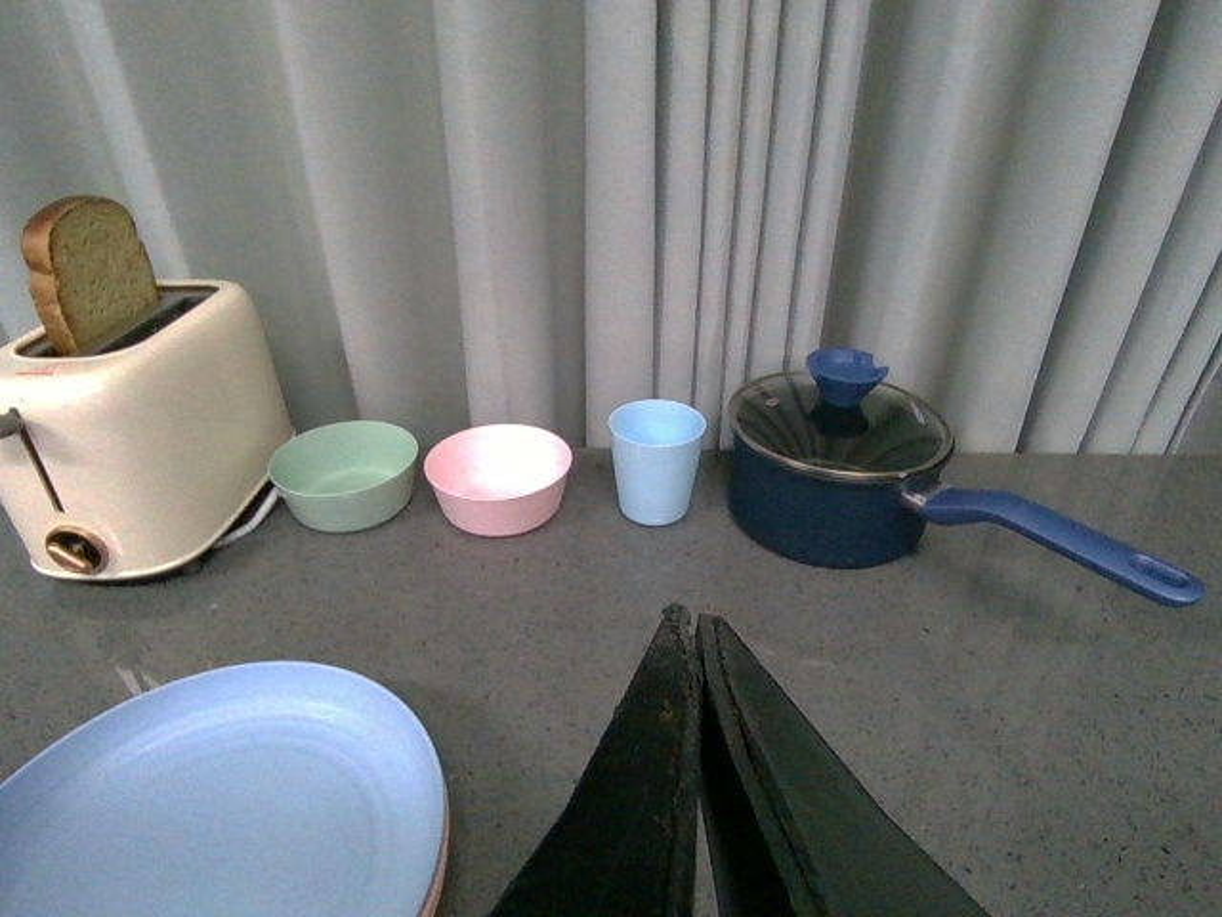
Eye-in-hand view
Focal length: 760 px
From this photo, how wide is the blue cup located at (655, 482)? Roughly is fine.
roughly 6 cm
